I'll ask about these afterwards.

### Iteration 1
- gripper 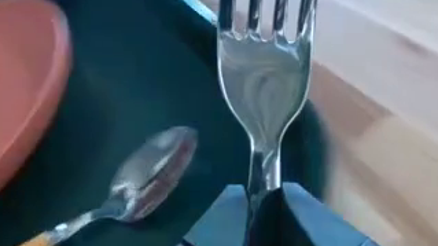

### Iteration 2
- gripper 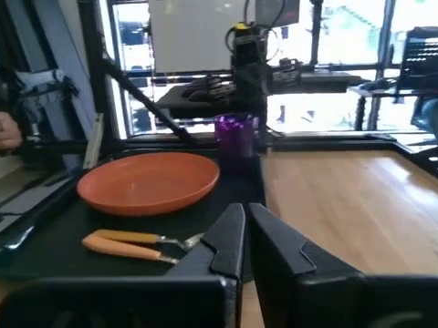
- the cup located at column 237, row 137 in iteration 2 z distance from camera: 63 centimeters
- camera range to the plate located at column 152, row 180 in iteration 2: 60 centimeters
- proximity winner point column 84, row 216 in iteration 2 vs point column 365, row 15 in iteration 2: point column 84, row 216 in iteration 2
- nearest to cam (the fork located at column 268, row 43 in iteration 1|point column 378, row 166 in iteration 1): the fork located at column 268, row 43 in iteration 1
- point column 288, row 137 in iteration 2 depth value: 81 centimeters
